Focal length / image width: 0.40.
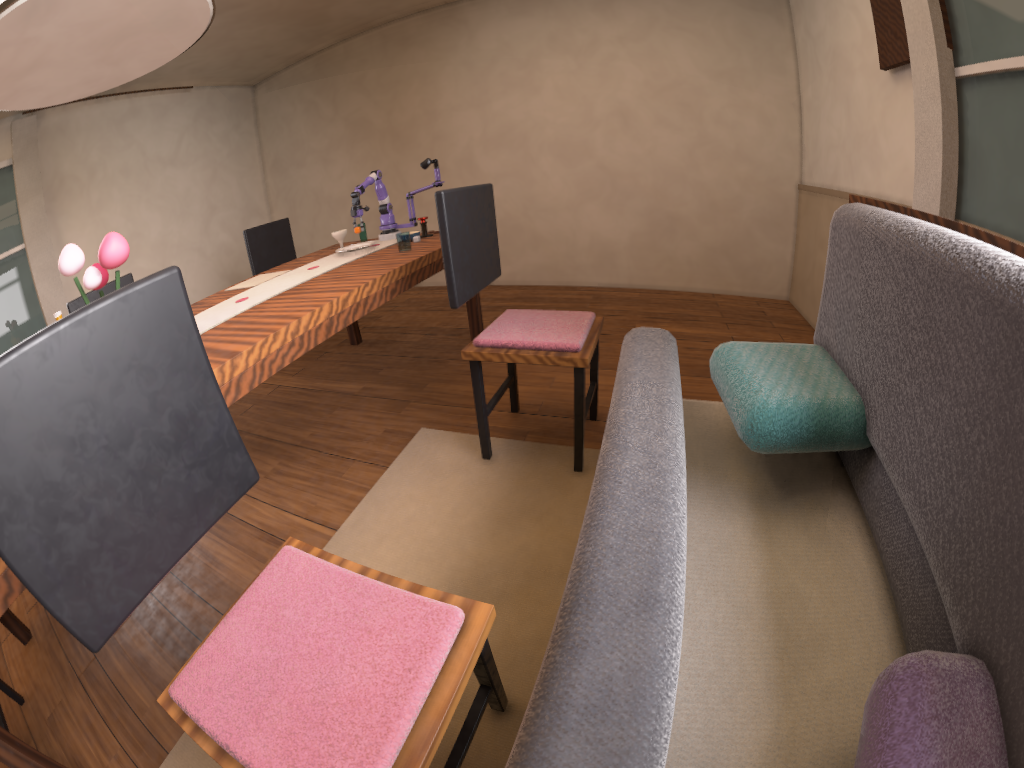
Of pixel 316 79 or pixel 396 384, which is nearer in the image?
pixel 396 384

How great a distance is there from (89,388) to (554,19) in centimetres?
403.7

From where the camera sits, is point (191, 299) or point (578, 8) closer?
point (578, 8)

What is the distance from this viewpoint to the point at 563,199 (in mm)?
3479

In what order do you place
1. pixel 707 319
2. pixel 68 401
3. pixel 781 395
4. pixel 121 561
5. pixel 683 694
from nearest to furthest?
pixel 68 401
pixel 121 561
pixel 683 694
pixel 781 395
pixel 707 319

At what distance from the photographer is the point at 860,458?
2.568ft

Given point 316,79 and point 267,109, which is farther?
point 267,109

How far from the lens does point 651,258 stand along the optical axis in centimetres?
349.2

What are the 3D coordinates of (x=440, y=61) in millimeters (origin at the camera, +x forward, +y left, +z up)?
(3084, 683, 3080)

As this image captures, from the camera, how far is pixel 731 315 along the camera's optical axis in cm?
293.5

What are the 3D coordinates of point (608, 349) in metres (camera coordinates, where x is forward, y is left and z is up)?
(2.543, -0.604, 0.216)

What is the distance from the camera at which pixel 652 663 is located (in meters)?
0.387

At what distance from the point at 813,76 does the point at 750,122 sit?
28.95 inches

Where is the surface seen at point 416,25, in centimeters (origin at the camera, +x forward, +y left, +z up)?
(292.3, 93.8, 352.1)

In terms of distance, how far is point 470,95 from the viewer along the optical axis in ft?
10.509

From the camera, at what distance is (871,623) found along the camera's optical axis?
1.628ft

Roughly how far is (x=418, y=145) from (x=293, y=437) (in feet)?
10.259

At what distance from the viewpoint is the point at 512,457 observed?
1676mm

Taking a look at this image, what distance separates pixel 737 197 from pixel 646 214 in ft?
2.775

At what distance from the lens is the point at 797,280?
2959 mm

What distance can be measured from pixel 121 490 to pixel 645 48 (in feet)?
13.256

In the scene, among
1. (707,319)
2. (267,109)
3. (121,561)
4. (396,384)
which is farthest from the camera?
(267,109)

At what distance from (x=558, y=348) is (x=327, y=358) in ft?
6.938
